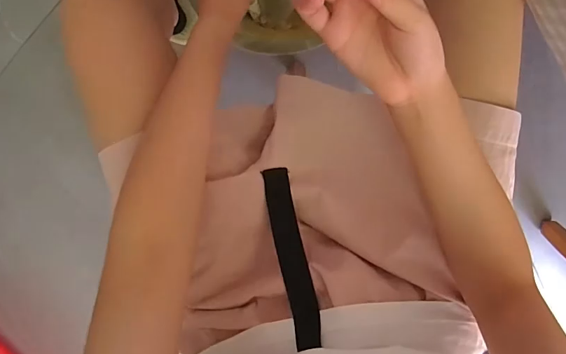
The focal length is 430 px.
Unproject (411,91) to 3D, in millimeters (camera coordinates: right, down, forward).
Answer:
(86, -59, 278)

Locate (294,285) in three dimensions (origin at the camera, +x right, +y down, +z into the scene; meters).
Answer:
(0.010, 0.094, 0.368)

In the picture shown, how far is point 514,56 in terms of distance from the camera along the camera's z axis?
374 millimetres

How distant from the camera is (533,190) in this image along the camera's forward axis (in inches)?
39.43

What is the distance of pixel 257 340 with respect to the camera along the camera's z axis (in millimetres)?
360

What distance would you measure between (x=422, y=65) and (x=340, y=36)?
5.7 centimetres

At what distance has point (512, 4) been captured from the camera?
1.159 feet

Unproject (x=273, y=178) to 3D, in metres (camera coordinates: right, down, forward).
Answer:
(-0.009, 0.001, 0.402)

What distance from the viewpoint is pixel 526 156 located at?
101.3 cm

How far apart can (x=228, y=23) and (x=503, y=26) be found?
26.2 cm

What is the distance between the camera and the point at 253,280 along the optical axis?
1.290 ft

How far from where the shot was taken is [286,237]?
385 mm

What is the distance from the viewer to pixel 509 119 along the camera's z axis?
0.366 meters

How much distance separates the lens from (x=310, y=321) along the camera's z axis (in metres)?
0.356
